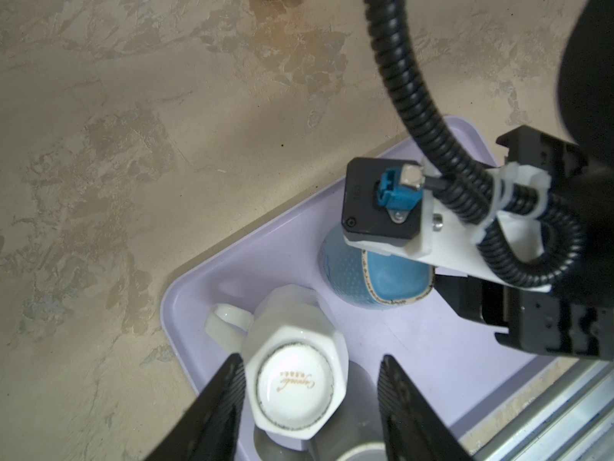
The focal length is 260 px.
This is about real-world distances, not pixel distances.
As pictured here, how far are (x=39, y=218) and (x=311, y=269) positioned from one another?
268 millimetres

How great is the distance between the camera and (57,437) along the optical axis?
246 millimetres

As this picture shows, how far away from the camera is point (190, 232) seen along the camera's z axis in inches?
10.45

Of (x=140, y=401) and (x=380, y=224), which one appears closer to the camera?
(x=380, y=224)

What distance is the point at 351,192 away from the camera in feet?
0.397

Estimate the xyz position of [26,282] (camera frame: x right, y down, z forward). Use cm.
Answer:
(-26.5, 4.6, 25.5)

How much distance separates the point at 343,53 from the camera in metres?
0.289

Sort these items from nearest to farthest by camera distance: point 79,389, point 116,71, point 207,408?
point 207,408 < point 79,389 < point 116,71

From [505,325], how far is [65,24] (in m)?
0.462

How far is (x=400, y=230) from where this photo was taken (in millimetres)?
110

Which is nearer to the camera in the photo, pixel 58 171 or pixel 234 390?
pixel 234 390

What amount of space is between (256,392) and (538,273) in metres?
0.147

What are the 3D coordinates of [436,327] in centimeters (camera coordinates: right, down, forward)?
(13.5, 9.5, 26.6)

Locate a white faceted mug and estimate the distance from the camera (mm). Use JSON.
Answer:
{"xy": [294, 383], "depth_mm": 150}

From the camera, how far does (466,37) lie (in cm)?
29.9

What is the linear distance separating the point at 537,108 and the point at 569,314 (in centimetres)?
29.0

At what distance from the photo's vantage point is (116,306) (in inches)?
10.11

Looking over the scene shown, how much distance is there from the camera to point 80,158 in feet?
0.873
